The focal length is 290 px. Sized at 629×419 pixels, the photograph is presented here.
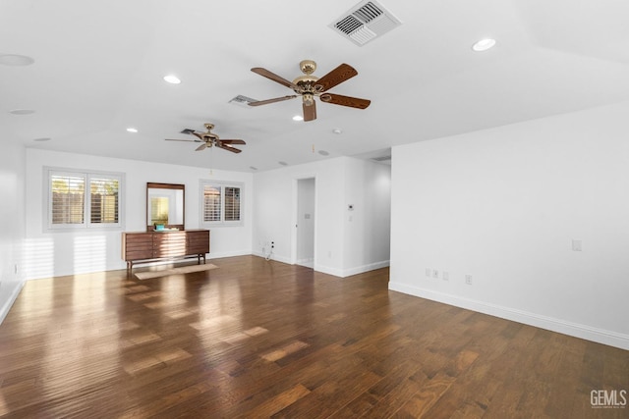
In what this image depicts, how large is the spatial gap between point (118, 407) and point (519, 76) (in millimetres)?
4455

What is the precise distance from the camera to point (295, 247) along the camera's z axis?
7.44m

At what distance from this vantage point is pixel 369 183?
6.59 metres

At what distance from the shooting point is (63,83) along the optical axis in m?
2.88

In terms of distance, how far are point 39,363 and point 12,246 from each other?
289 cm

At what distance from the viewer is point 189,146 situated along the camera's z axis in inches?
243

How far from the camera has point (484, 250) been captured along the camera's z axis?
4062 mm

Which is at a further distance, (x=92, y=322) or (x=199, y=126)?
(x=199, y=126)

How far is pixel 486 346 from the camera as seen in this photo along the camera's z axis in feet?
9.91

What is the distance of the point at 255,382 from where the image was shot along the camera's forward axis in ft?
7.72

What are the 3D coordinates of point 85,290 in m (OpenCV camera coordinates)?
(-3.86, 1.37, 4.88)

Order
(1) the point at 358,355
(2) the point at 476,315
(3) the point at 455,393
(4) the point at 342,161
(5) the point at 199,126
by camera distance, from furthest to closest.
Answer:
(4) the point at 342,161, (5) the point at 199,126, (2) the point at 476,315, (1) the point at 358,355, (3) the point at 455,393

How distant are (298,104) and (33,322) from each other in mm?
4248

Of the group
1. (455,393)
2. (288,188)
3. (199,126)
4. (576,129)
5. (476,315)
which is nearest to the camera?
(455,393)

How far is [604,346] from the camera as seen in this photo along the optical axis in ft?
10.0

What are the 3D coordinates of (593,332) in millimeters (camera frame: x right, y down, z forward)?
(3066, 1352, 3193)

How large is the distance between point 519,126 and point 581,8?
1963mm

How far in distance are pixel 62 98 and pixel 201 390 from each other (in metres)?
3.46

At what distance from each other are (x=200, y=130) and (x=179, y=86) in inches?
70.2

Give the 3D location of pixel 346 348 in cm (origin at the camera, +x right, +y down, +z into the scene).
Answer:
(32, 141, 293)

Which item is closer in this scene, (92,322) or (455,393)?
(455,393)

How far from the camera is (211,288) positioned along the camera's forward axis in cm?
514

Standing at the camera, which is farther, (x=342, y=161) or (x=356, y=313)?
(x=342, y=161)
